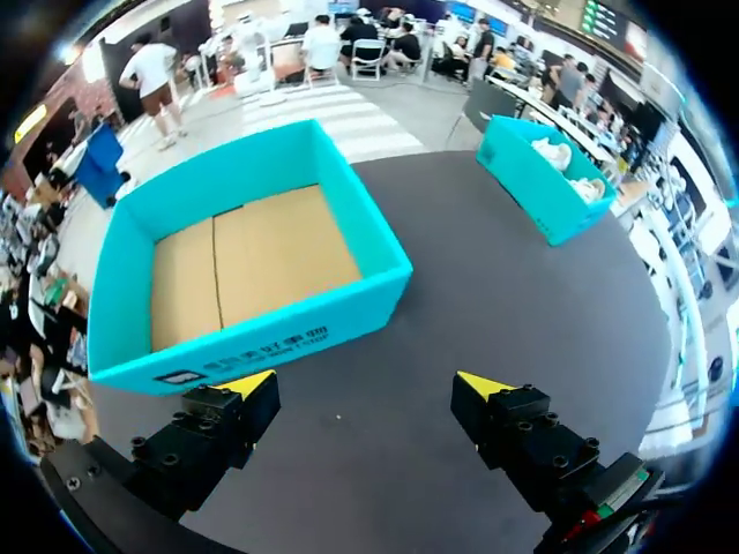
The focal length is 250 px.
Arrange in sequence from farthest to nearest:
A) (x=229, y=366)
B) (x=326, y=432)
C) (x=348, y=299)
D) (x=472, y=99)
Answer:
(x=472, y=99) > (x=326, y=432) > (x=229, y=366) > (x=348, y=299)

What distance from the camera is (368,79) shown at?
298.1 cm

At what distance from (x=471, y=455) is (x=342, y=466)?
17.0 cm

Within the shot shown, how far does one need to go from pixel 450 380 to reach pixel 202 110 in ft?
14.454

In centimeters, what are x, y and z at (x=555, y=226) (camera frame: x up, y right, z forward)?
(11.7, 39.6, 38.9)

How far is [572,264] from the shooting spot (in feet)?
1.328

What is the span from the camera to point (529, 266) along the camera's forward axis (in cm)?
38.8

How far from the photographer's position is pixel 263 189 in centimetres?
38.4

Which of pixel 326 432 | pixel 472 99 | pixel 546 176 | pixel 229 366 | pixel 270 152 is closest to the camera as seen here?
pixel 229 366

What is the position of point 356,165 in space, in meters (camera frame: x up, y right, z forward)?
(0.245, -0.022, 0.469)

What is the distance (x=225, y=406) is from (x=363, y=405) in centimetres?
23.8

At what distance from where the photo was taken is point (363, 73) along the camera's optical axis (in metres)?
3.055

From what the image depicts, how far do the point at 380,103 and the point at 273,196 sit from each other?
2.852 meters

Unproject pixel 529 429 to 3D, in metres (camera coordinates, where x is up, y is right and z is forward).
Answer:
(-0.045, 0.050, 0.053)

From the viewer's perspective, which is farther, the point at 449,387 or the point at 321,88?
the point at 321,88

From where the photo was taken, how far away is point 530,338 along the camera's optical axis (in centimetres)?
32.3

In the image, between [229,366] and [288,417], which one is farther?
[288,417]

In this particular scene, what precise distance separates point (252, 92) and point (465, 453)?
4.287 m

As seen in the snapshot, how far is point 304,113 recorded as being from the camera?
212.8 centimetres

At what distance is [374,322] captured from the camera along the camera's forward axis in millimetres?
281

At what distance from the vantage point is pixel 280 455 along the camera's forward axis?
231 millimetres

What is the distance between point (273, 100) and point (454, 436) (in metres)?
3.515

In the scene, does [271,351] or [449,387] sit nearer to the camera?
[271,351]
